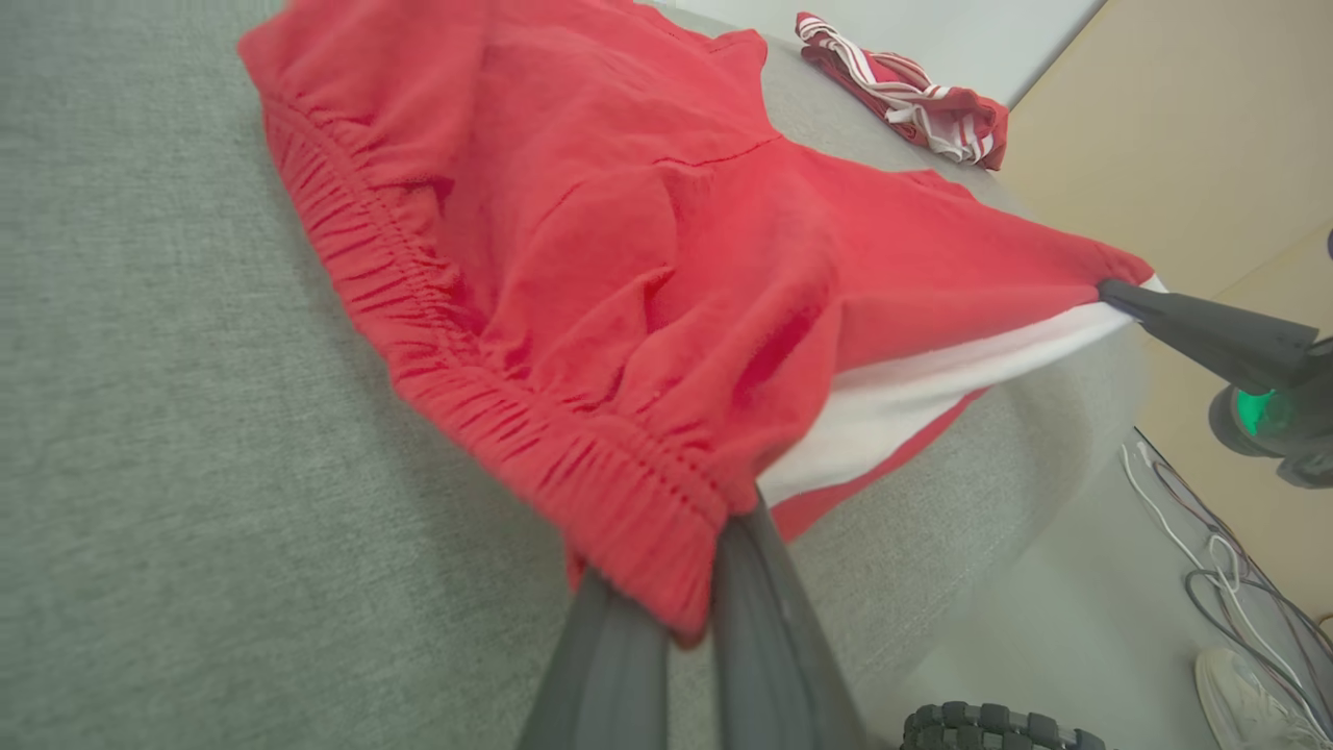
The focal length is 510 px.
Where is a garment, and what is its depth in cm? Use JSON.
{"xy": [946, 118], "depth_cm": 40.8}
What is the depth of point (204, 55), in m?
0.161
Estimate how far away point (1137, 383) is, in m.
0.420
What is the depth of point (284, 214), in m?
0.142
